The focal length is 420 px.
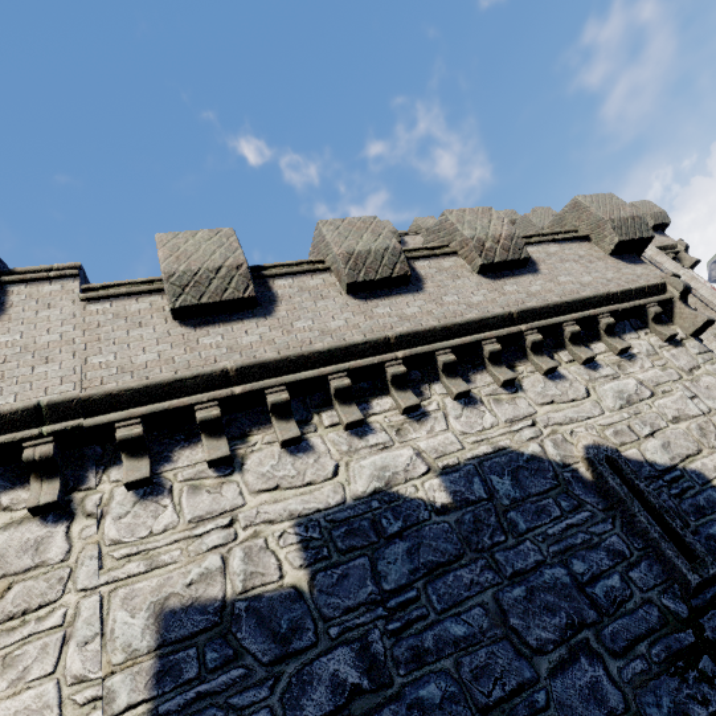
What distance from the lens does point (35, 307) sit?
271 inches

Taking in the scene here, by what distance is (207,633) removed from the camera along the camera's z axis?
4.55 metres

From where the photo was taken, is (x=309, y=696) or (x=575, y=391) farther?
(x=575, y=391)

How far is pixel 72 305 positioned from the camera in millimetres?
7005

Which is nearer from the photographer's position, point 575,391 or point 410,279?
point 575,391

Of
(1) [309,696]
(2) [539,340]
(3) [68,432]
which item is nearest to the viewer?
(1) [309,696]

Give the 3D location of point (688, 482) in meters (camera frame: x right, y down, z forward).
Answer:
(5.39, 2.03, 6.56)

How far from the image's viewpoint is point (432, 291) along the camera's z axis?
8.44m

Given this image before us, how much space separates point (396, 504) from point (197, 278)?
4808mm

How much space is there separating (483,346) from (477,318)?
22.4 inches

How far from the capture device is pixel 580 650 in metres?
4.76

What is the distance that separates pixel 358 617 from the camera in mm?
4792

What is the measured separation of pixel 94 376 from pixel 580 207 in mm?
11414

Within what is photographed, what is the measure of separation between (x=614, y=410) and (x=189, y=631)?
7402mm

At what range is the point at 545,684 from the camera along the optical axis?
4498 mm

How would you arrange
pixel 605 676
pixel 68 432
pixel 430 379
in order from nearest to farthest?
pixel 605 676
pixel 68 432
pixel 430 379

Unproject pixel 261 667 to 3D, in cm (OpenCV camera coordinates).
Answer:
(-102, 328, 439)

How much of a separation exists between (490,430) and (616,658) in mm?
3291

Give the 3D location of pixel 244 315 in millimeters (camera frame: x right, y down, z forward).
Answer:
(-1920, -708, 7342)

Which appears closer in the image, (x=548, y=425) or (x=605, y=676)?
(x=605, y=676)

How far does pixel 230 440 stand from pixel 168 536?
149 centimetres

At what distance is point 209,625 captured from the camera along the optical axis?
15.1ft

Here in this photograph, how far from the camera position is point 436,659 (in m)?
4.57
